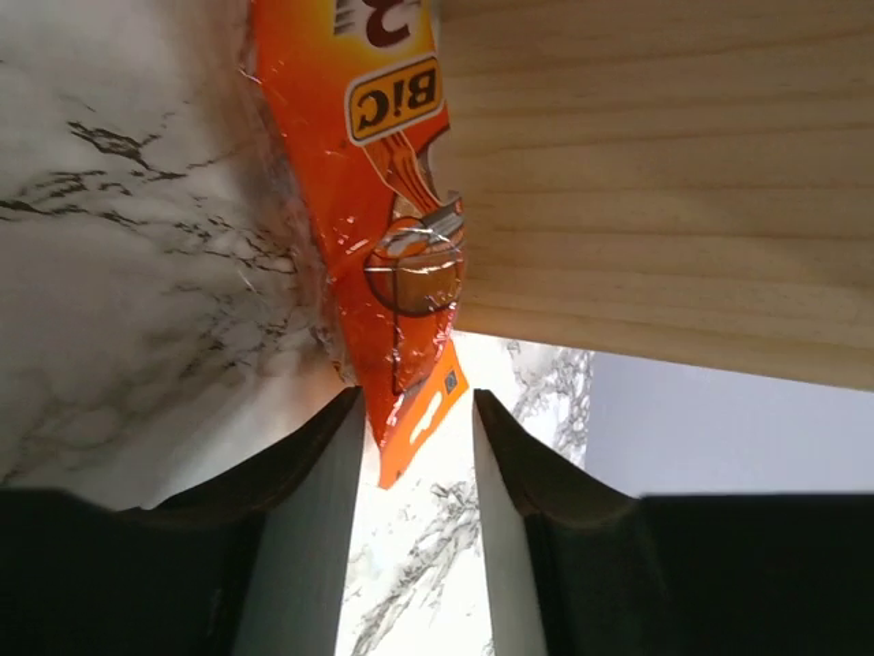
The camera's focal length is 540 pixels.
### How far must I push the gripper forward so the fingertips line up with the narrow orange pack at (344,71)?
That'd be 4.7 cm.

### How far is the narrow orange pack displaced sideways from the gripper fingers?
Close to 1.6 cm to the left.

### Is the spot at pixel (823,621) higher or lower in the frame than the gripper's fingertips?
In the frame, the spot at pixel (823,621) appears lower than the gripper's fingertips.

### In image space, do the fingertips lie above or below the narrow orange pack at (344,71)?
The fingertips appear below the narrow orange pack at (344,71) in the 2D image.

